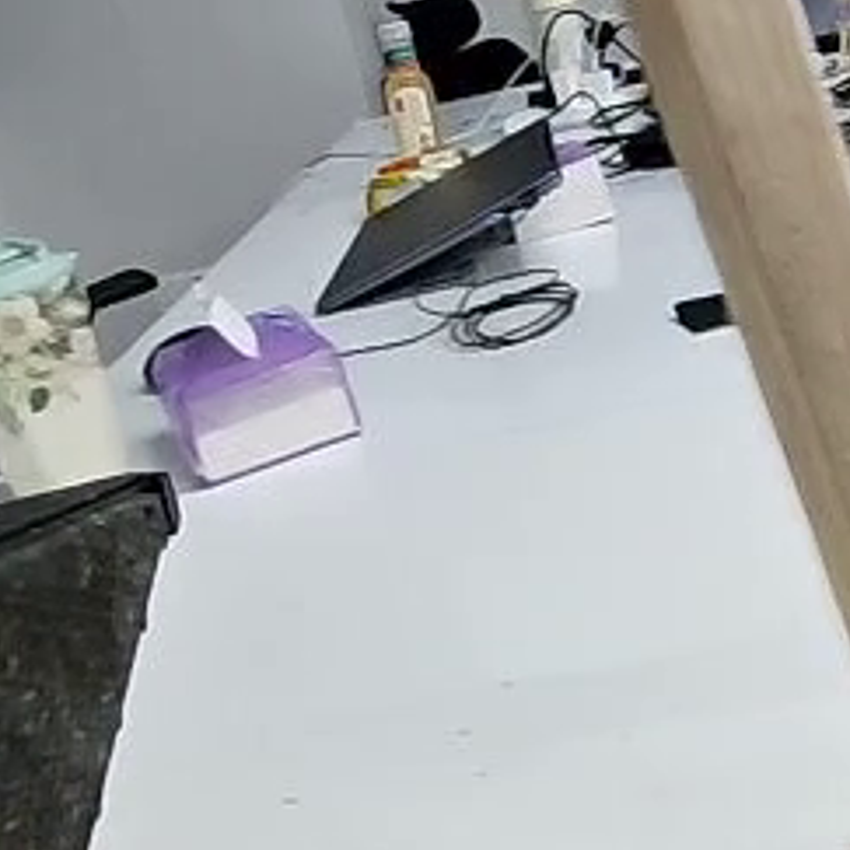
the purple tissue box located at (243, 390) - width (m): 0.10
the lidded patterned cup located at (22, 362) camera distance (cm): 53
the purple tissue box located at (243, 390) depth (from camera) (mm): 576
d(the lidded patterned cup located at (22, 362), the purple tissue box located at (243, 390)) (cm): 11
